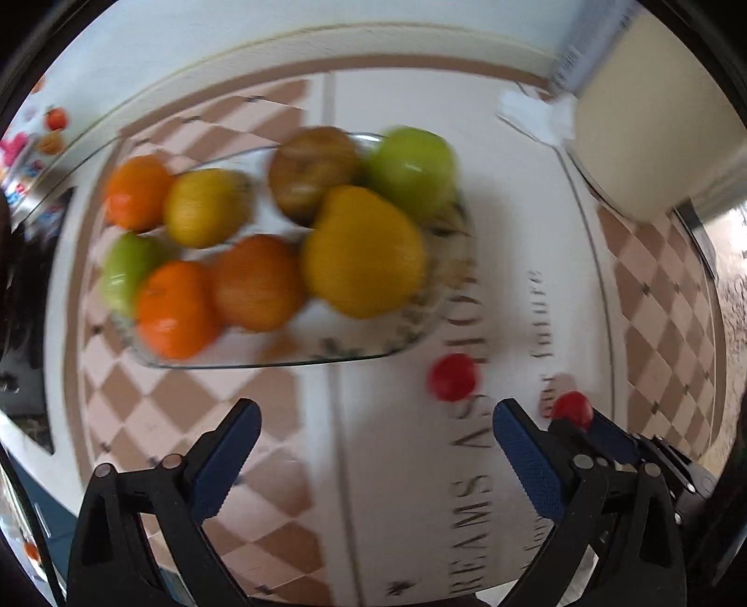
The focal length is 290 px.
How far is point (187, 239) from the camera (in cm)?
15.2
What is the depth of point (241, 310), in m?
0.133
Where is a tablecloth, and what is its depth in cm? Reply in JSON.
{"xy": [397, 490], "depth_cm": 16.7}
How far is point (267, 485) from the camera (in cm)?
16.7
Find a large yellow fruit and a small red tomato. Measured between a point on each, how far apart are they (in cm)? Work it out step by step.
Large yellow fruit: pixel (364, 252), depth: about 12.4 cm
Small red tomato: pixel (453, 377), depth: about 15.8 cm
Offset in the image plane: about 8.0 cm
Depth offset = 15.8 - 12.4 = 3.4 cm
Total distance = sqrt(offset in the image plane^2 + depth offset^2) = sqrt(8.0^2 + 3.4^2) = 8.7 cm
